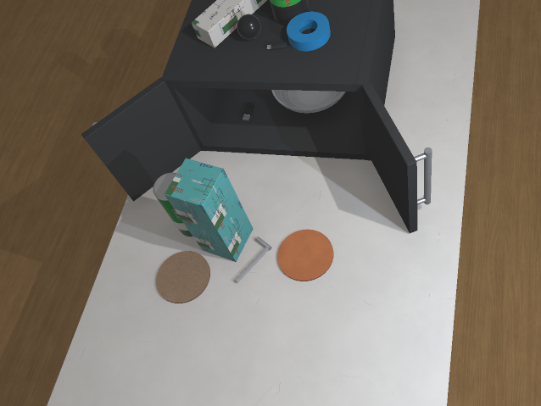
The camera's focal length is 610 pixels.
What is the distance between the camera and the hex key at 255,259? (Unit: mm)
1015 mm
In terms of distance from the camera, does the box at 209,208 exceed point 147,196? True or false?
false
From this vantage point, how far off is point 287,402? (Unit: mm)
891 mm
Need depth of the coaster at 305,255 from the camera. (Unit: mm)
1002 mm
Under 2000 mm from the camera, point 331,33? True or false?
true
